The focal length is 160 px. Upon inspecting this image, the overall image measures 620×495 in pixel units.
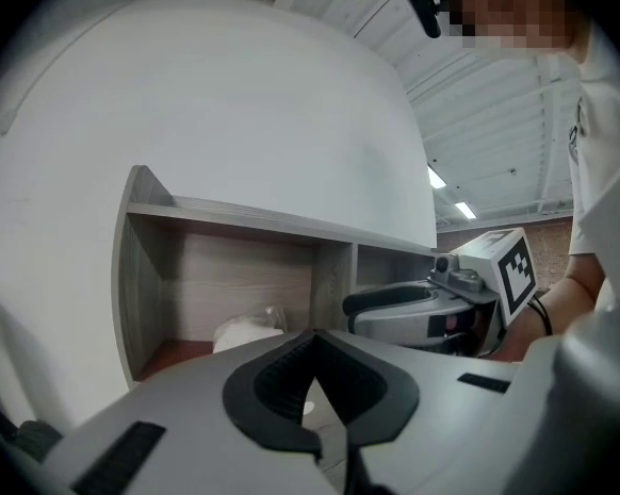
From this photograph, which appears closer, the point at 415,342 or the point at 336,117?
the point at 415,342

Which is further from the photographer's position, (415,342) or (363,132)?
(363,132)

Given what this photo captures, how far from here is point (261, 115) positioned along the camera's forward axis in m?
0.336

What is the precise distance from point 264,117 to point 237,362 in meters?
0.484

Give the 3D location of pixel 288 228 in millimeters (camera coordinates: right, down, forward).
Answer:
(-28, -25, 205)

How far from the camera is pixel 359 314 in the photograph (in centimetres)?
12.4

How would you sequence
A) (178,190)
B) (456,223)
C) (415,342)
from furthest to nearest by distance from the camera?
(456,223), (178,190), (415,342)

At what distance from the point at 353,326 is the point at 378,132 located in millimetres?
720

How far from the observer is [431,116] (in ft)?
4.220

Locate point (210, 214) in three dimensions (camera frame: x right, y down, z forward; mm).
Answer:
(-112, -37, 163)

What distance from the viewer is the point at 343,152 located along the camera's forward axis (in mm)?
442

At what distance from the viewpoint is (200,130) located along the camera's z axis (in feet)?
0.896

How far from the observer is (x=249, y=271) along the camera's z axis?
30.3 centimetres

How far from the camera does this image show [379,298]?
0.585 ft

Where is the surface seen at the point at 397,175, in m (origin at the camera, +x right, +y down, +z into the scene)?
(0.350, -0.290, 0.563)

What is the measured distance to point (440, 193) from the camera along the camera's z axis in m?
2.859

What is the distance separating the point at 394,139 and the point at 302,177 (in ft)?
1.800

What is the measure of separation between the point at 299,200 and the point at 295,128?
0.702 feet

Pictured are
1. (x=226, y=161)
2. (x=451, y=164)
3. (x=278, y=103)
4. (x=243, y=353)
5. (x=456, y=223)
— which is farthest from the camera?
(x=456, y=223)

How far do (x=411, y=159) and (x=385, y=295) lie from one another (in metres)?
0.782

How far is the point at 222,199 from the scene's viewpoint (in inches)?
11.56

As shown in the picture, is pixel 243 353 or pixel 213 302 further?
pixel 213 302

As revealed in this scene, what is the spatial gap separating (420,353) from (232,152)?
1.382 feet
